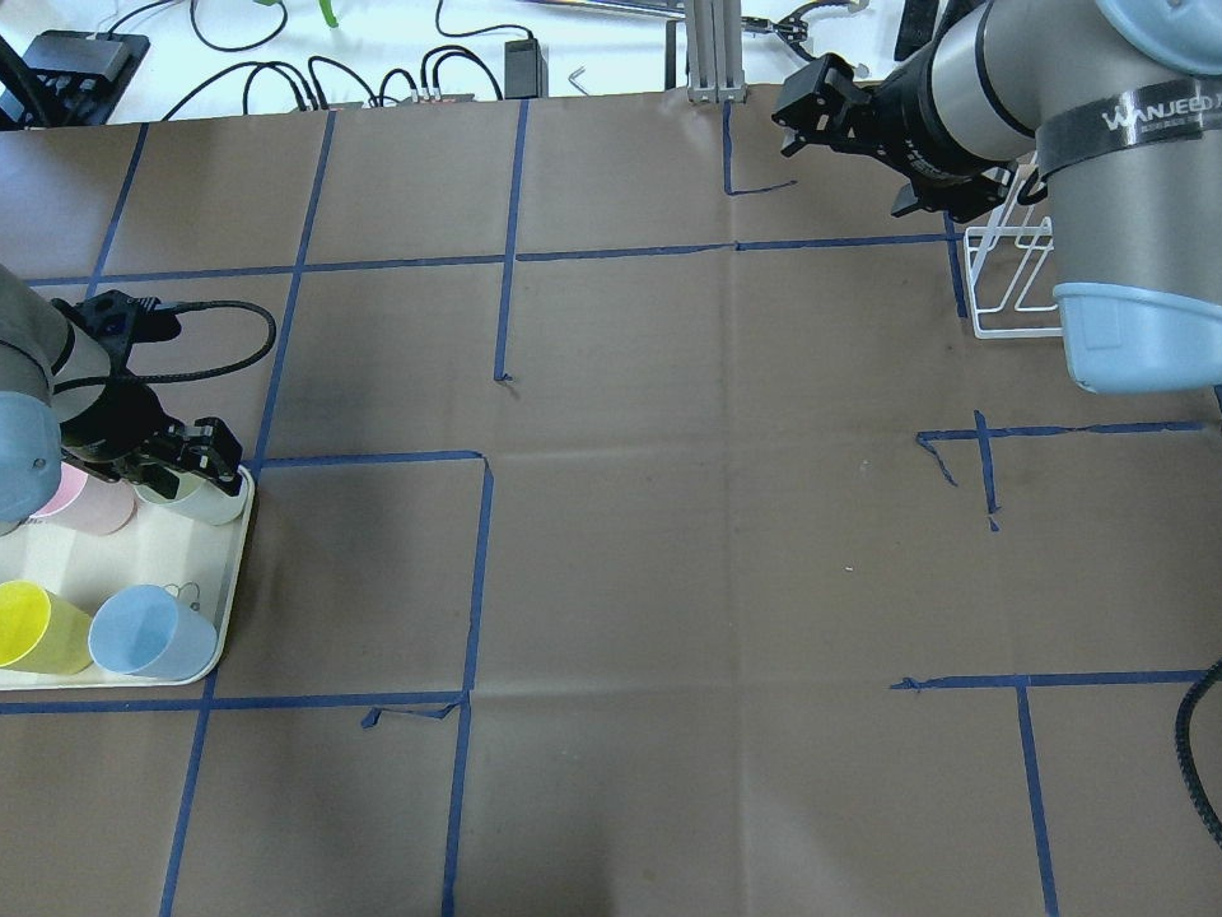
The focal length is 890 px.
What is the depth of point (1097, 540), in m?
0.826
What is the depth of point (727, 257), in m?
0.980
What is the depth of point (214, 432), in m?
0.729
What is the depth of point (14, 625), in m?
0.805
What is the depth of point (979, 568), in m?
0.823
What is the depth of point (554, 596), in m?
0.831
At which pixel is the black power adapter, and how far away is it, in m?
(526, 69), 1.197 m
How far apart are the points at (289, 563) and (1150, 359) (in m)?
0.787
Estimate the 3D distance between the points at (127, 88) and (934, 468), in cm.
122.4
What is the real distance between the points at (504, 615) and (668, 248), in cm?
43.6
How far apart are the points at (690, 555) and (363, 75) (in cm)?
85.2
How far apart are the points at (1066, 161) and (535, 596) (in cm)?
61.4
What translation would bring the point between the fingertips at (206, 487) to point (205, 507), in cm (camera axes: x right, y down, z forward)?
-1.2, 2.0, 1.8
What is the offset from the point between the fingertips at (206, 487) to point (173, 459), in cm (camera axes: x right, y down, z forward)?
1.9, -2.6, -8.2
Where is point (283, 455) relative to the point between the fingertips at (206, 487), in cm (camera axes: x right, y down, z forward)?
2.9, -3.0, 8.6
